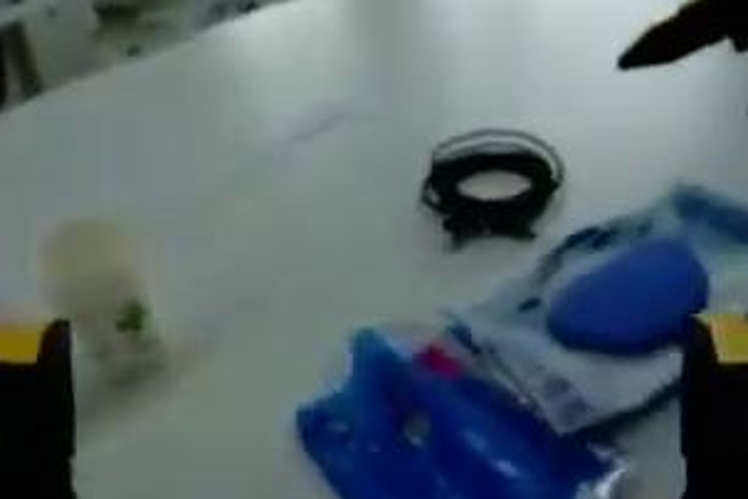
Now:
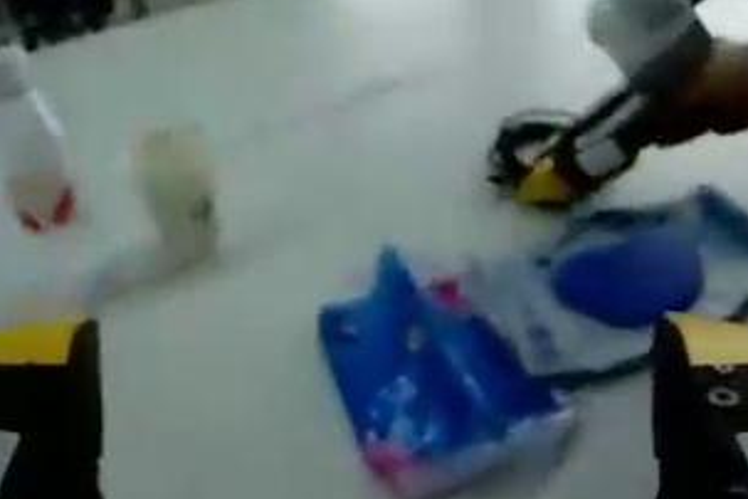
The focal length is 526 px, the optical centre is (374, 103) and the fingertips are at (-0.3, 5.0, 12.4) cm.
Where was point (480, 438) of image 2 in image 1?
out of view
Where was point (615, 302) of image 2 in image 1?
[625, 329]
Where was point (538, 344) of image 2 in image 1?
[559, 399]
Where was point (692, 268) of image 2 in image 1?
[693, 271]
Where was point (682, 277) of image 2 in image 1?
[686, 284]
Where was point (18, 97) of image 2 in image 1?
out of view
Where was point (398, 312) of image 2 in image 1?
[391, 400]
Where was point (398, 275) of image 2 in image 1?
[380, 357]
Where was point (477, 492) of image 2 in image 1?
out of view
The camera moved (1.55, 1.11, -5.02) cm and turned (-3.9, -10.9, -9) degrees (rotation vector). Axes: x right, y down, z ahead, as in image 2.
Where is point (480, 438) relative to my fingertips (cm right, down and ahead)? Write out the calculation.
Match in image 1: out of view, so can't triangulate
Estimated depth: about 18.7 cm
Right of the camera: about 4.5 cm
Down from the camera: about 14.2 cm
From the fingertips = (right, down, depth) - fingertips = (4.5, 14.2, 18.7) - (-0.3, 5.0, 12.4) = (4.8, 9.2, 6.3) cm
Between the fingers? no
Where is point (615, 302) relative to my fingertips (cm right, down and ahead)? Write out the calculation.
Match in image 1: (625, 329)
Lens distortion: large, but it mostly cancels out here
Corrected for the turn = (625, 329) rotated by (3.9, 10.9, 9) degrees = (710, 357)
Disparity in x = 710 - 615 = 95 px
Pixels from centre = 710 - 374 = 336 px
Depth = (focal length * move right - pixels from centre * move ahead) / disparity = (526 * 1.55 - 336 * (-5.02)) / 95 = (815.3 - (-1686.72)) / 95 = 2502.02 / 95 = 26.3 cm
Right of the camera: about 13.8 cm
Down from the camera: about 11.4 cm
From the fingertips = (right, down, depth) - fingertips = (13.8, 11.4, 26.3) - (-0.3, 5.0, 12.4) = (14.1, 6.4, 13.9) cm
Between the fingers? no
